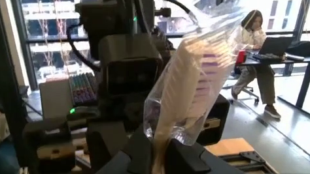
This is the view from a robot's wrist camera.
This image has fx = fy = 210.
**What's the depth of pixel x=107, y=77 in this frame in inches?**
6.9 inches

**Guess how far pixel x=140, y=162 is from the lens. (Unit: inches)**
2.5 inches

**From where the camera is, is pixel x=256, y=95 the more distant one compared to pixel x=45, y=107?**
yes

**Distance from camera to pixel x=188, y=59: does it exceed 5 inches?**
no

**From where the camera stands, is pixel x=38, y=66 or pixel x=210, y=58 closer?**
pixel x=210, y=58

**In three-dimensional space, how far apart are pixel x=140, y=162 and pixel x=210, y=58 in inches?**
1.8 inches

